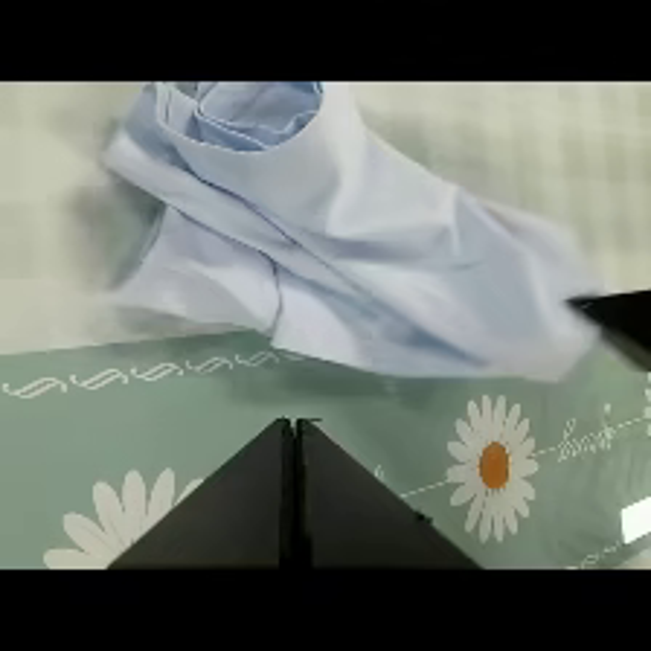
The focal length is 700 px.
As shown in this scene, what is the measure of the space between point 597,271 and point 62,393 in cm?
53.9

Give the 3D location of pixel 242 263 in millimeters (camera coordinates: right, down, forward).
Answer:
(-38, -46, 439)

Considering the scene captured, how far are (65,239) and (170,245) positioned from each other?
0.201 ft

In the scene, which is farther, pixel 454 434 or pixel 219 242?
pixel 454 434

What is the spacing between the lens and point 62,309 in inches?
14.51

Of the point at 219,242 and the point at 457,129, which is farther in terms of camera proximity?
the point at 457,129

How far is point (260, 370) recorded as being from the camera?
0.441 m

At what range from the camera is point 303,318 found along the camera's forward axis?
0.465 meters

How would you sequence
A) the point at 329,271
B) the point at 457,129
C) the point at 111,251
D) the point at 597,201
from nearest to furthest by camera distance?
the point at 111,251 → the point at 329,271 → the point at 457,129 → the point at 597,201

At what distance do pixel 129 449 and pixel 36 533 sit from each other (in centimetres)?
6.3

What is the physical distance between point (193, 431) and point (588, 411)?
42.4 centimetres

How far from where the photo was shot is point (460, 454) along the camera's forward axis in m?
0.552

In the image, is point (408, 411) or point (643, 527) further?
point (643, 527)

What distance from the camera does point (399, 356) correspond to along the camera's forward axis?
0.517 meters

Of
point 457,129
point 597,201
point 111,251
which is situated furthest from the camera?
point 597,201

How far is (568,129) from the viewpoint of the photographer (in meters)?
0.677

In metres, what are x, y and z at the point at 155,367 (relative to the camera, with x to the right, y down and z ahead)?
(-0.084, 0.018, 0.398)

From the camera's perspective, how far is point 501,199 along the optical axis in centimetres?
60.6

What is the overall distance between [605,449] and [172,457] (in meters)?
0.465

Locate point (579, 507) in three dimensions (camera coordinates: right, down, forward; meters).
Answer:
(0.256, 0.158, 0.646)

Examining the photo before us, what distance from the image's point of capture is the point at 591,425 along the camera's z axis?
2.193ft

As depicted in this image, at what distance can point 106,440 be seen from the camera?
0.378m
